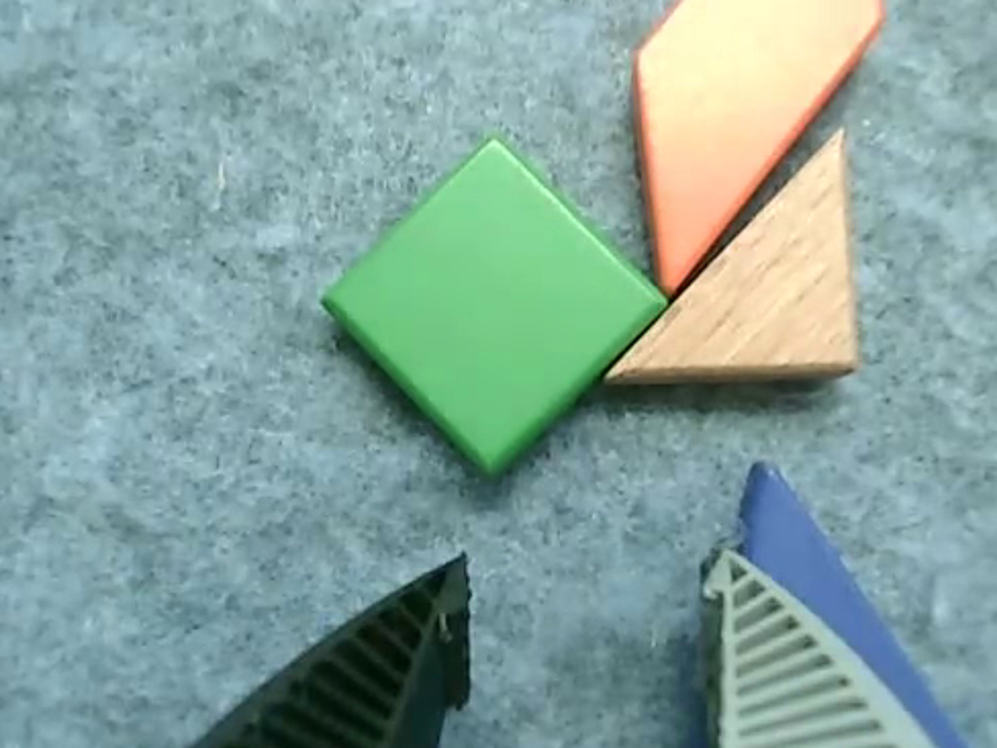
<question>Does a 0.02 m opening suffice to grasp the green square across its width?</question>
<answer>No</answer>
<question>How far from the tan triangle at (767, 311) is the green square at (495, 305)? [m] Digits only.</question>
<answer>0.037</answer>
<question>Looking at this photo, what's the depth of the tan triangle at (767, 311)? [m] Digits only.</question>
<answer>0.127</answer>
